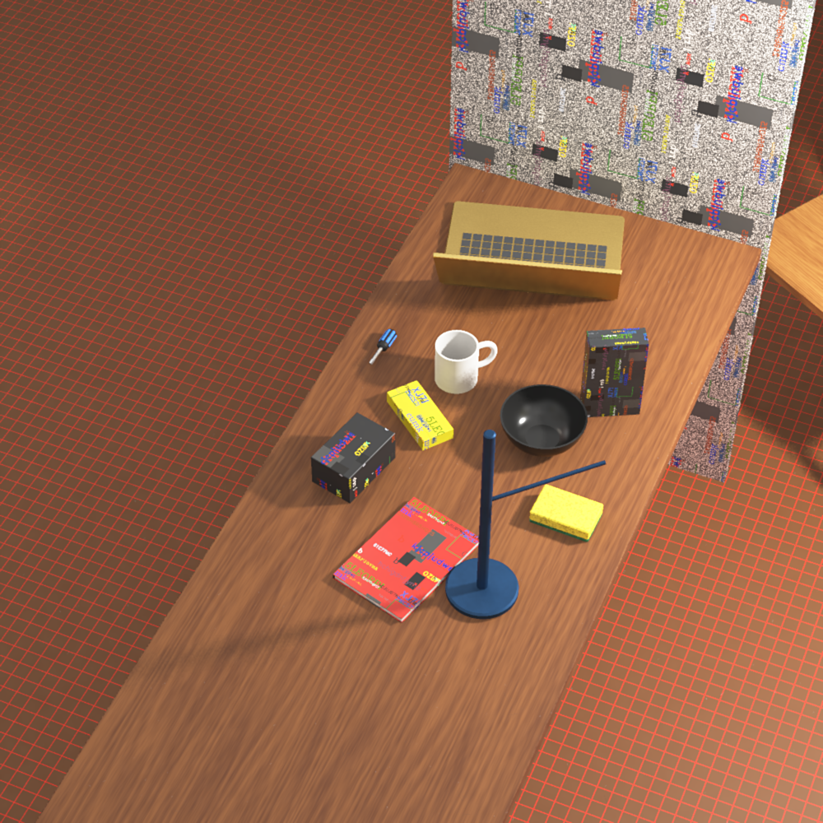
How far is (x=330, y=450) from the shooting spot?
10.372 feet

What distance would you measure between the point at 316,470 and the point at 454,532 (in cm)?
24.8

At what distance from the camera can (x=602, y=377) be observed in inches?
126.95

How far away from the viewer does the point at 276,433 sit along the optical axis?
414.5 cm

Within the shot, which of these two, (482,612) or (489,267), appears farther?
(489,267)

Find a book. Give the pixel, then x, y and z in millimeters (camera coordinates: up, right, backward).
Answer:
[406,559], at (-232, -7, -3077)

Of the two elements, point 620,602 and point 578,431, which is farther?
point 620,602

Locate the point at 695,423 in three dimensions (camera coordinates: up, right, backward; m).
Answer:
(-0.024, 0.575, -3.968)

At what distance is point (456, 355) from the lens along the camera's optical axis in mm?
3364

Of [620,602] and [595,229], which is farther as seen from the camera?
[620,602]

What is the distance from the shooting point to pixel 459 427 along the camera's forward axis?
3279 mm

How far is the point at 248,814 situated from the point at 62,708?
0.992m

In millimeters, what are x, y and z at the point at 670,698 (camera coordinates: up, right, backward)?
(-541, 488, -3696)

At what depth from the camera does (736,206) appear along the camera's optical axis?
11.593 feet

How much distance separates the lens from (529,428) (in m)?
3.273

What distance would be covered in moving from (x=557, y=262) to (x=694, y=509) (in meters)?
0.737

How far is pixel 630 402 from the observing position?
3275 millimetres

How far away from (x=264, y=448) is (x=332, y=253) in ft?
2.000
